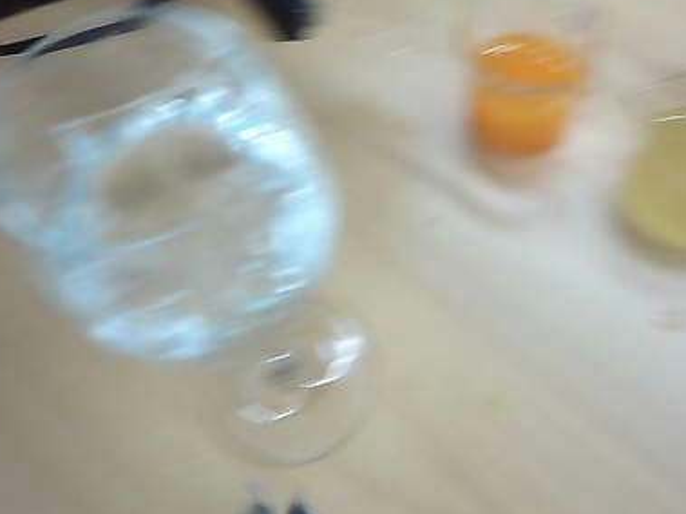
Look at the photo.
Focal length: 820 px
1. How far does pixel column 138, row 303 lie from the point of view of this shot? I need it in centimeters. Return JSON.
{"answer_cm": 19.9}
2. how far away is pixel column 107, row 362 from the camera in this shot
I need it in centimeters. Return JSON.
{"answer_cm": 36.9}
3. Is pixel column 504, row 411 less than 62 cm away from where the picture was taken? Return JSON.
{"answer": true}
4. Estimate depth: pixel column 379, row 315. I need it in centimeters. Return JSON.
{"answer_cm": 36.5}
5. Identify the one closer to the camera: pixel column 607, row 134 or pixel column 656, row 513. Return JSON.
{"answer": "pixel column 656, row 513"}
6. Estimate depth: pixel column 406, row 64. I need it in centimeters. Return JSON.
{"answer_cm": 42.1}
7. What distance separates pixel column 656, row 513 from pixel column 406, row 64? I need it in centimeters. Return JSON.
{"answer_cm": 23.8}
